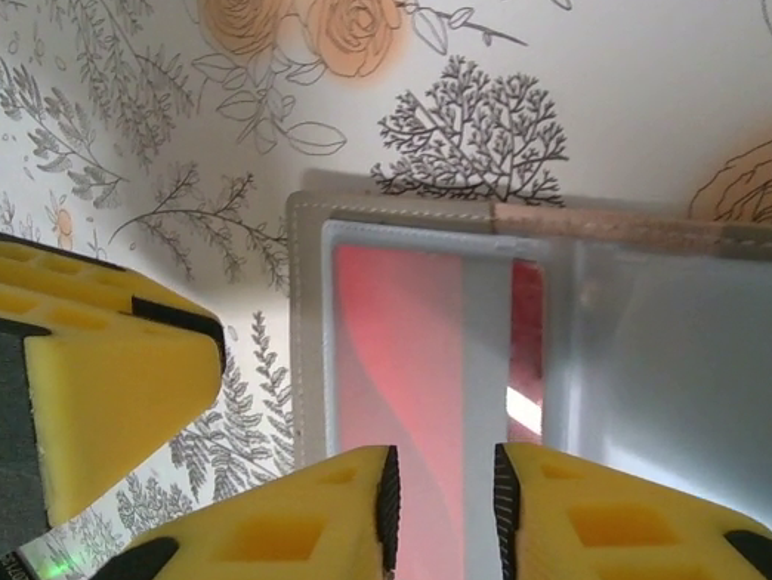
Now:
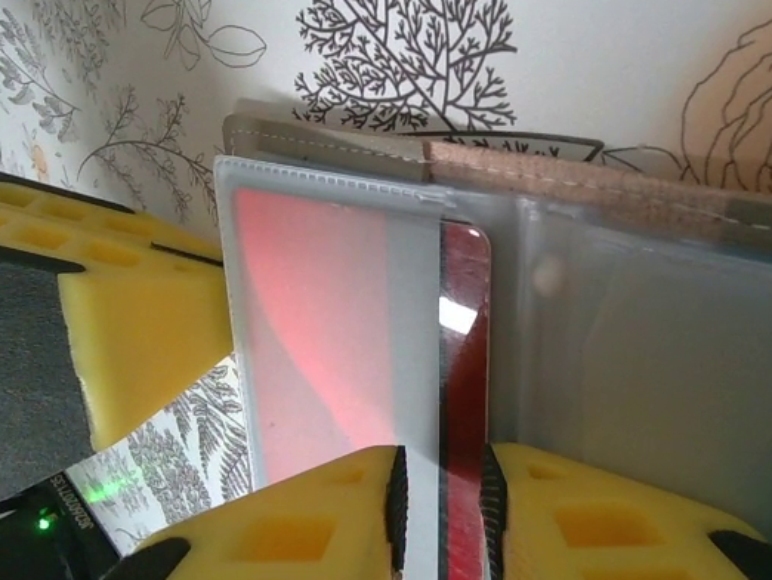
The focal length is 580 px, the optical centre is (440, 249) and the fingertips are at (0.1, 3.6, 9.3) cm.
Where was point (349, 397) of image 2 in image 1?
[426, 420]
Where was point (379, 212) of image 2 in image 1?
[458, 258]
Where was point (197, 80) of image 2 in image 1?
[269, 163]
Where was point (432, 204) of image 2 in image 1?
[506, 250]
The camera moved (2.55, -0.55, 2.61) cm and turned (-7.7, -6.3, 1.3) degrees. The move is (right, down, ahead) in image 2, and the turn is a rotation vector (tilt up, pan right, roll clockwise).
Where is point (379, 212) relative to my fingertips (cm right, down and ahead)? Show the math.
Match in image 1: (458, 258)
Lens distortion: small
With the camera's turn undone = (458, 258) rotated by (7.7, 6.3, -1.3) degrees = (522, 178)
Shift in x = 522 - 379 = 143 px
Pixels from centre = 522 - 440 = 82 px
Depth = (focal length * move right - pixels from centre * move ahead) / shift = (580 * 2.55 - 82 * 2.61) / 143 = (1479 - 214.02) / 143 = 1264.98 / 143 = 8.8 cm
Right of the camera = (x - centre x) * depth / focal length = (379 - 440) * 8.8 / 580 = -0.9 cm
Down from the camera = (y - centre y) * depth / focal length = (212 - 249) * 8.8 / 580 = -0.6 cm
From the fingertips = (right, down, depth) - fingertips = (-0.9, -0.6, 8.8) - (0.1, 3.6, 9.3) = (-1.0, -4.2, -0.5) cm
Between the fingers? no
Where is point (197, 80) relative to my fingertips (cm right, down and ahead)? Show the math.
Match in image 1: (269, 163)
Lens distortion: small
With the camera's turn undone = (269, 163) rotated by (7.7, 6.3, -1.3) degrees = (330, 88)
Shift in x = 330 - 197 = 133 px
Pixels from centre = 330 - 440 = -110 px
Depth = (focal length * move right - pixels from centre * move ahead) / shift = (580 * 2.55 - (-110) * 2.61) / 133 = (1479 - (-287.1)) / 133 = 1766.1 / 133 = 13.3 cm
Right of the camera = (x - centre x) * depth / focal length = (197 - 440) * 13.3 / 580 = -5.6 cm
Down from the camera = (y - centre y) * depth / focal length = (80 - 249) * 13.3 / 580 = -3.9 cm
From the fingertips = (right, down, depth) - fingertips = (-5.6, -3.9, 13.3) - (0.1, 3.6, 9.3) = (-5.7, -7.5, 4.0) cm
Between the fingers? no
